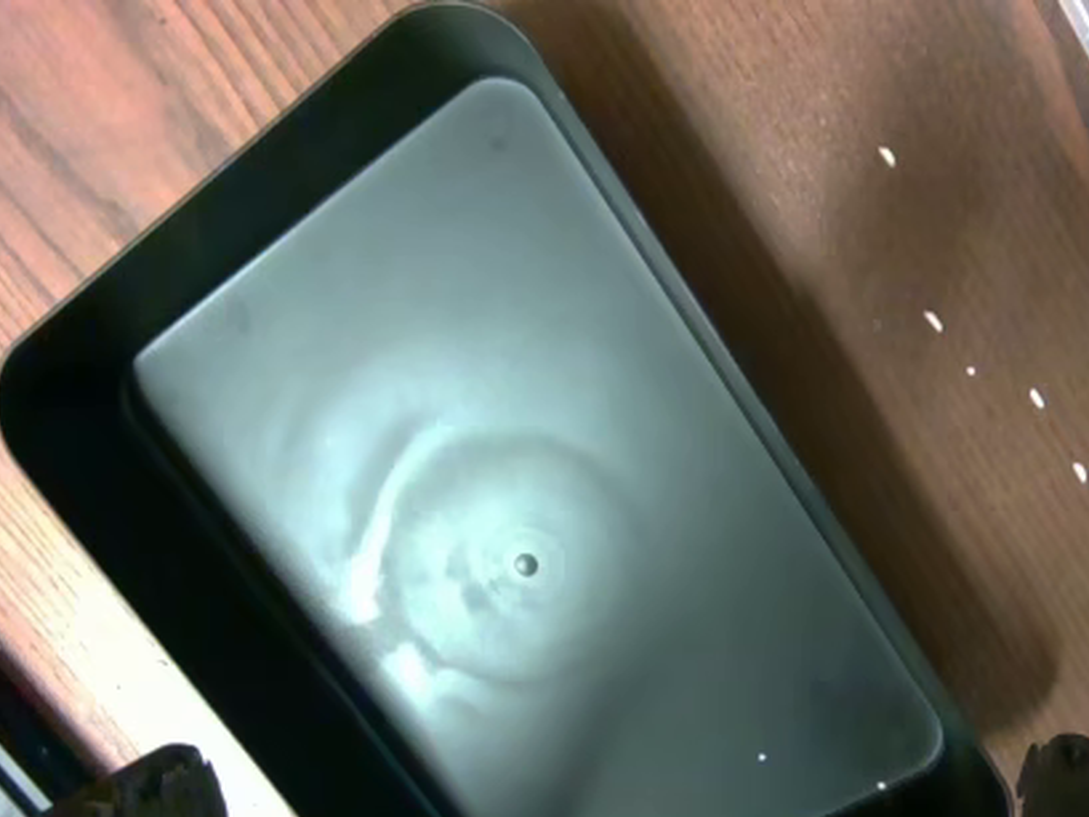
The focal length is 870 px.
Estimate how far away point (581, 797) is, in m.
0.294
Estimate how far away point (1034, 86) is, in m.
0.224
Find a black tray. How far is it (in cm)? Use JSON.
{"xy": [398, 443], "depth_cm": 27.0}
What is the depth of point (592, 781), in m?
0.292
